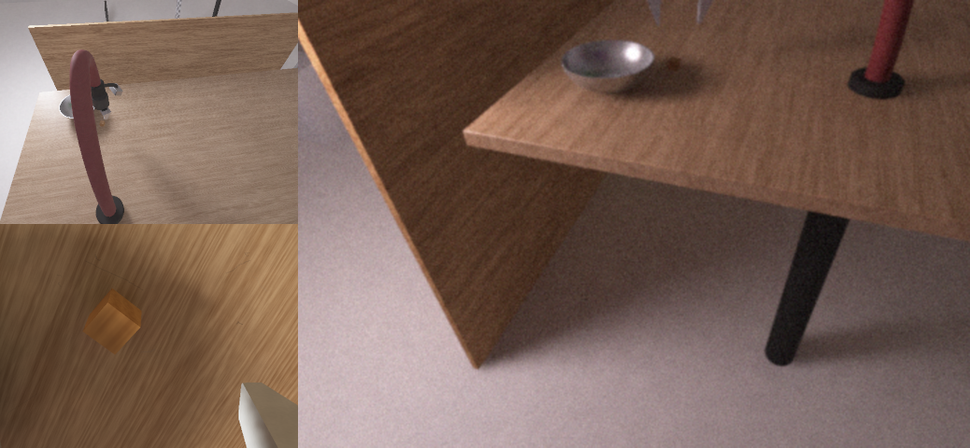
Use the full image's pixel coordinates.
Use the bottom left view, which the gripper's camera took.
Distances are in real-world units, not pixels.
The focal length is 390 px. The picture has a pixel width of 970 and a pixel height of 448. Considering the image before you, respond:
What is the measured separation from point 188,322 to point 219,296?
0.020 metres

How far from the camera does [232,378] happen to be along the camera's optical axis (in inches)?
8.18

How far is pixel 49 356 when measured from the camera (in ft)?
0.668

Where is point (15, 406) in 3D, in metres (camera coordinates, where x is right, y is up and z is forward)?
(-0.075, -0.039, 0.218)

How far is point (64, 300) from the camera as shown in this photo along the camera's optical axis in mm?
189

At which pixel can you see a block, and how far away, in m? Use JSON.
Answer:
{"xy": [113, 322], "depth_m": 0.173}

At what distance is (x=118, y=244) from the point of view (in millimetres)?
176

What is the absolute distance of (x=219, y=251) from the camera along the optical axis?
177 mm

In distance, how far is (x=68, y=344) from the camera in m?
0.200

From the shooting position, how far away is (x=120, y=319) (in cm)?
17.3

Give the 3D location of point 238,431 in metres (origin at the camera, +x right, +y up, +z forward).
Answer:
(0.050, -0.053, 0.224)

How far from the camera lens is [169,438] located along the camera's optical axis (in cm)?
22.7
